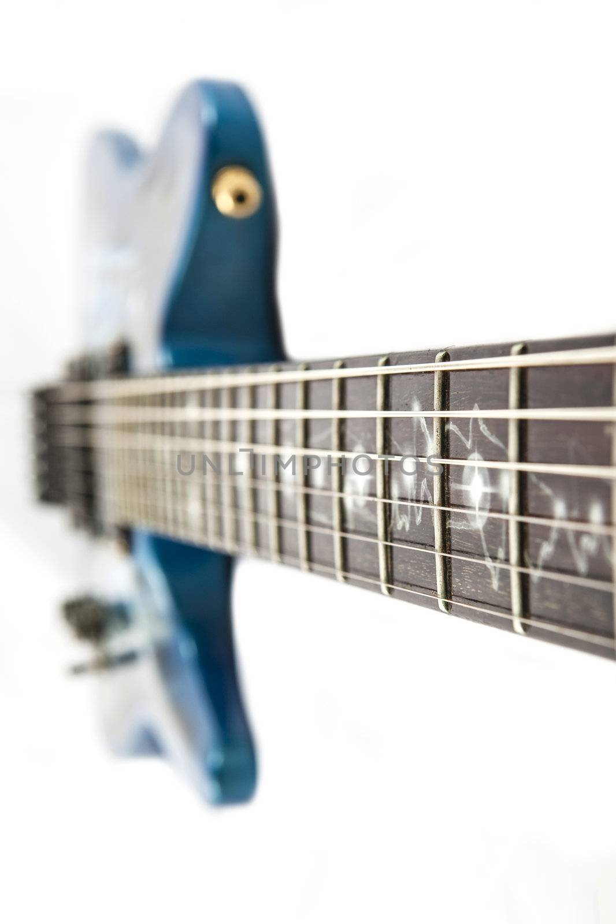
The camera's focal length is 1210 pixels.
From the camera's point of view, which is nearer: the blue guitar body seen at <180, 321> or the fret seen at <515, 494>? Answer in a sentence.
The fret is closest.

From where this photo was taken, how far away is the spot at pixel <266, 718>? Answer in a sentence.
It's 38 centimetres away.

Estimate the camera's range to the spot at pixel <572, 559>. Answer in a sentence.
I'd estimate 22 centimetres.

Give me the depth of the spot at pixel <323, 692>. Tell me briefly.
Close to 35 centimetres.

